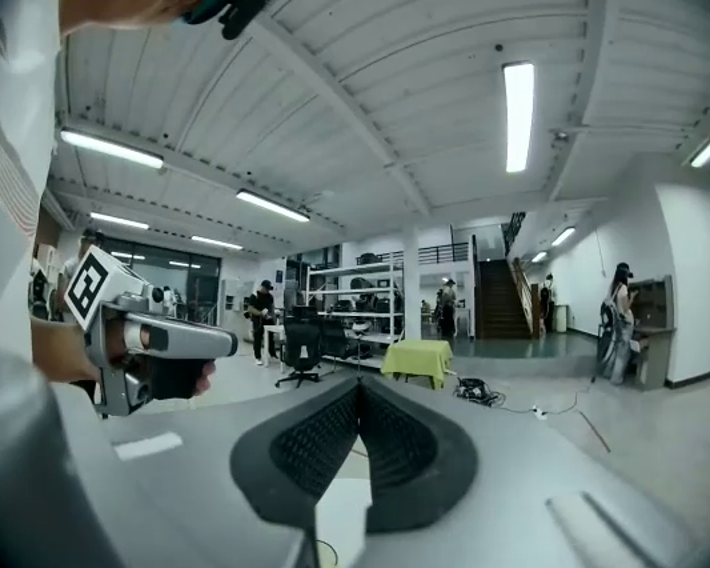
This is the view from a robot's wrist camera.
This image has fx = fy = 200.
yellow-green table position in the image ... (x=418, y=362)
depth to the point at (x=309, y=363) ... 8.2 ft
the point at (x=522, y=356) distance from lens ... 8.1 ft
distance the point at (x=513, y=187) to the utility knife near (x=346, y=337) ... not in view
